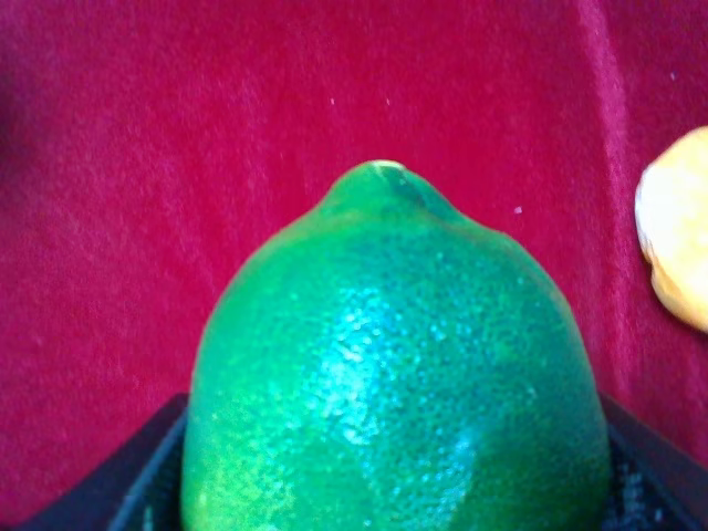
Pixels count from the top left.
Would you say the spot at (x=576, y=297) lies more than 0.7 metres from where the camera is? Reply YES or NO.
NO

From the spot at (x=576, y=297), how far is the spot at (x=27, y=205)?
roughly 0.233 metres

How far from the camera would you say the spot at (x=499, y=217) is?
roughly 0.288 metres

Tell me how far into the scene the spot at (x=177, y=165) sits, measured from the camera.
roughly 0.278 metres

please estimate depth for the spot at (x=27, y=205)
roughly 0.277 metres

